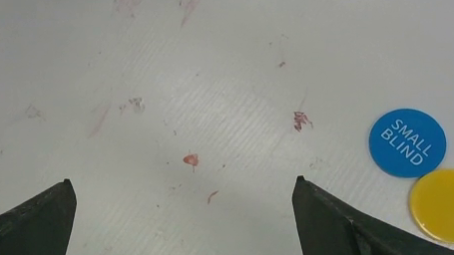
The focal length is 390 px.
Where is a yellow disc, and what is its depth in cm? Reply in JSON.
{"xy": [451, 205], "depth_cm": 26.0}
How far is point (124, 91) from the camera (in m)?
0.354
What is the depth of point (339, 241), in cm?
10.1
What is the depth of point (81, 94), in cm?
36.6
